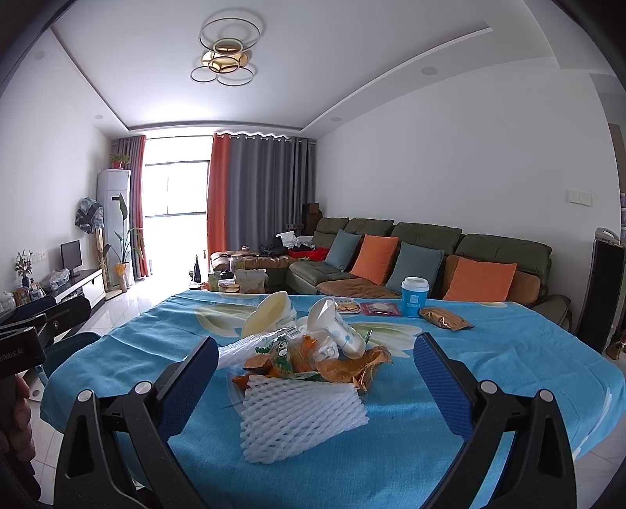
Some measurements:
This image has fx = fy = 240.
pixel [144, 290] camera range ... 265.3 centimeters
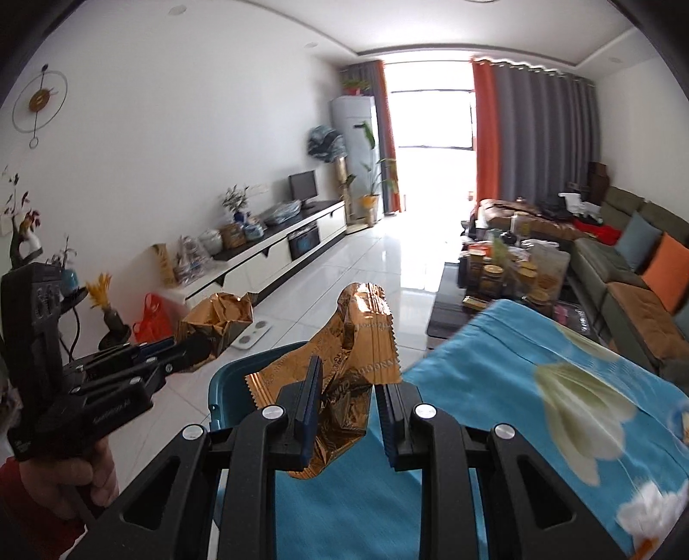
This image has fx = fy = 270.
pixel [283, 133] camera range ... 221.7 centimeters
